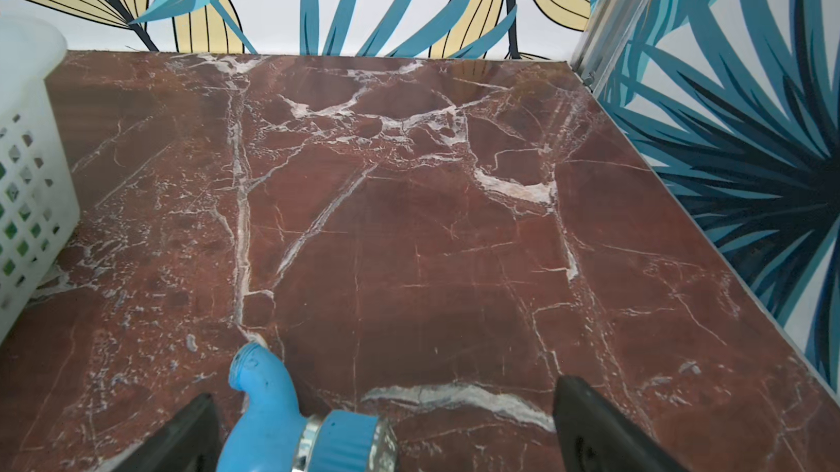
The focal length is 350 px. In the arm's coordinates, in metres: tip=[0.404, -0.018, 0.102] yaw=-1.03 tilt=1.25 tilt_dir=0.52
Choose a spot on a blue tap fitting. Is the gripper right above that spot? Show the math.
Blue tap fitting: pixel (319, 464)
Where the gripper would land: (381, 442)
Error right in the picture ≈ -0.022 m
Error up in the picture ≈ -0.006 m
Picture right, in the arm's axes = (cos(yaw), sin(yaw)) = (cos(-1.03), sin(-1.03)) = (0.515, -0.857)
Picture up, in the arm's axes = (-sin(yaw), cos(yaw)) = (0.857, 0.515)
Move = error right × picture right + error up × picture up = -0.022 × (0.515, -0.857) + (-0.006) × (0.857, 0.515) = (-0.016, 0.016) m
New position = tip + move = (0.404, -0.018) + (-0.016, 0.016) = (0.388, -0.002) m
Length of the move = √((-0.016)² + 0.016²) = 0.023 m
Lined up (within 0.02 m)? 0.023 ≥ 0.02, so no
